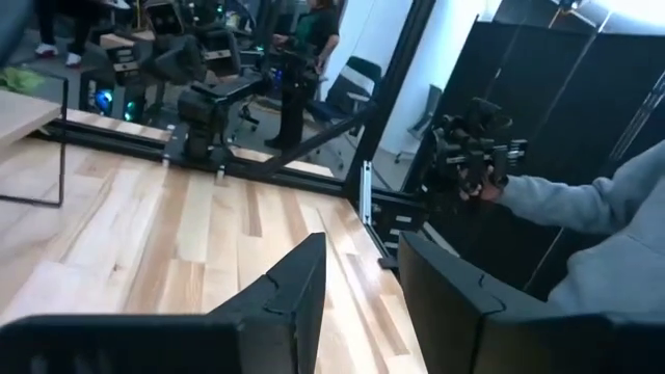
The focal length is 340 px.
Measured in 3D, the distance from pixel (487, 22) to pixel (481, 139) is 2532 mm.
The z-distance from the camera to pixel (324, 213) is 743 mm.
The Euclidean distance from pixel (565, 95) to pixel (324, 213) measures 2080 mm.
